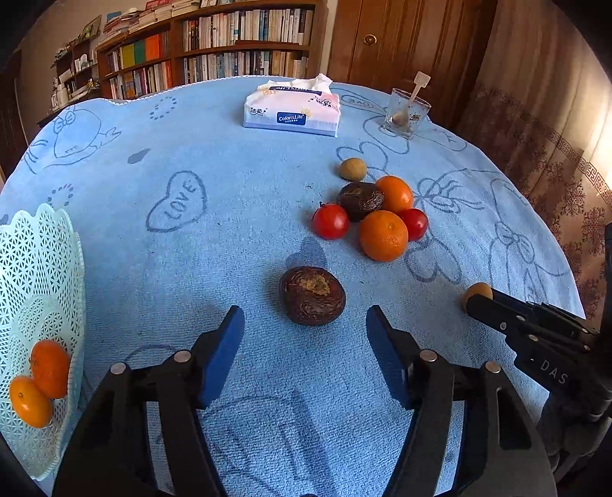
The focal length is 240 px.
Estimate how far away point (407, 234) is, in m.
0.168
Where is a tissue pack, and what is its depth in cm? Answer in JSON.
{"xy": [292, 111], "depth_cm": 26.3}
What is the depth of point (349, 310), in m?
0.151
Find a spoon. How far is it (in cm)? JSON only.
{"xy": [405, 114], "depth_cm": 31.4}
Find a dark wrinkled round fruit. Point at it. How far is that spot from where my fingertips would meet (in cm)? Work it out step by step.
Where the fingertips would meet: at (303, 311), depth ~ 13.1 cm
Dark wrinkled round fruit: at (311, 296), depth ~ 13.0 cm
Forward = object depth - fingertip depth = 13.0 - 13.1 = -0.1 cm
Right of the fingertips ~ 0.5 cm
Down from the fingertips ~ -0.9 cm
Straight-line distance = sqrt(forward**2 + right**2 + down**2) = sqrt((-0.1)**2 + 0.5**2 + (-0.9)**2) = 1.0 cm
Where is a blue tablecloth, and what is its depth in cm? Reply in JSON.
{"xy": [229, 237], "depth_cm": 17.5}
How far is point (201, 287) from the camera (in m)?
0.146
